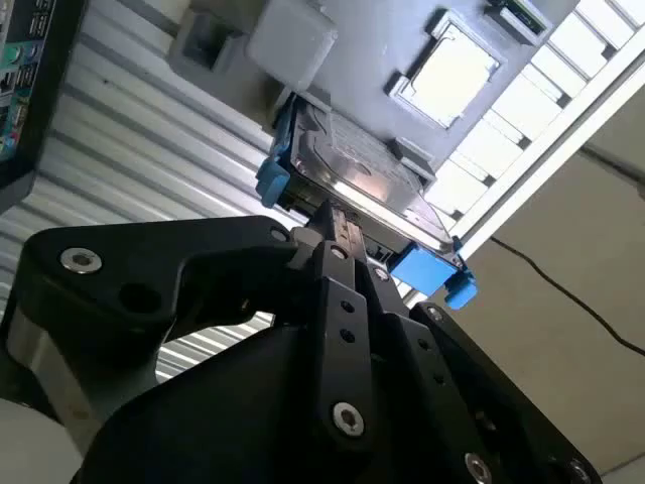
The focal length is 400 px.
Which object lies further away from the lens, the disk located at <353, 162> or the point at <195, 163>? point at <195, 163>
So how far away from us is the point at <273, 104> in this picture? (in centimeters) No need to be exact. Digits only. 30
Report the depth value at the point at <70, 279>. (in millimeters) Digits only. 67
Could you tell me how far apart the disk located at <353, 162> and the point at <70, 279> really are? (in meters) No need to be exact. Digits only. 0.16
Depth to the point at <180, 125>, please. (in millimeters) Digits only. 313
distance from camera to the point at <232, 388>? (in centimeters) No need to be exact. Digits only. 7
